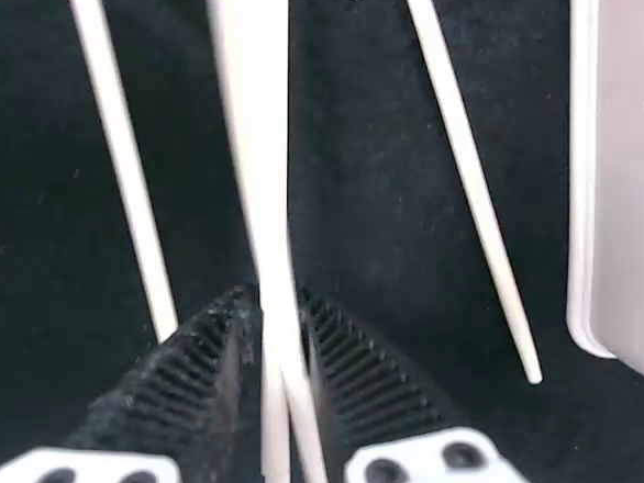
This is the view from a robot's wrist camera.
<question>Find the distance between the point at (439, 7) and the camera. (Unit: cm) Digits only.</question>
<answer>13.9</answer>
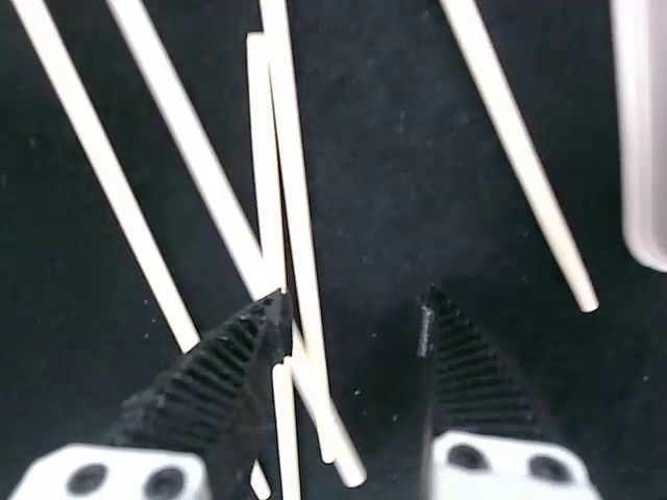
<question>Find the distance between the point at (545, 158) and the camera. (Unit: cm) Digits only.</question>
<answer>12.7</answer>
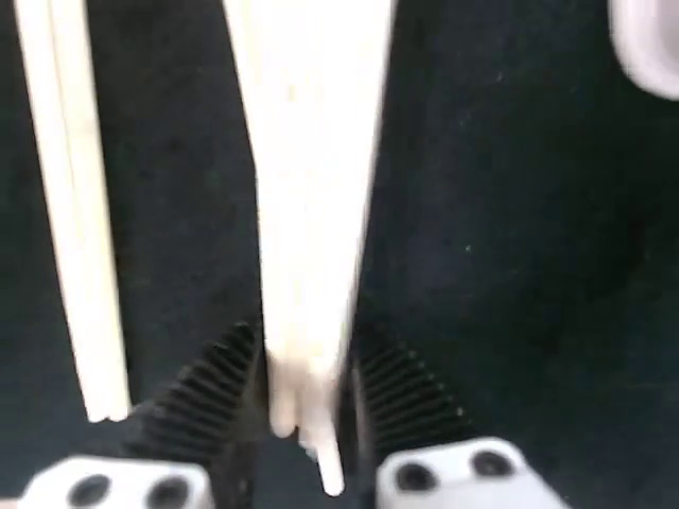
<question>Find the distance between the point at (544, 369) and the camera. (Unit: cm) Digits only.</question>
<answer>12.8</answer>
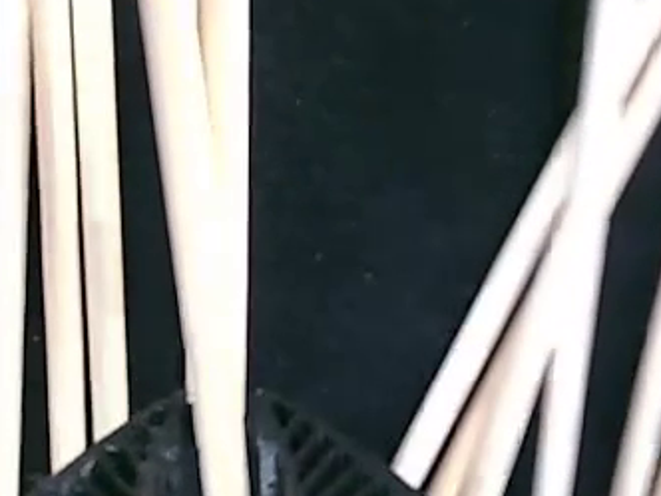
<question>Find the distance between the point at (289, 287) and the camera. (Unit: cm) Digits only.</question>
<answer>14.9</answer>
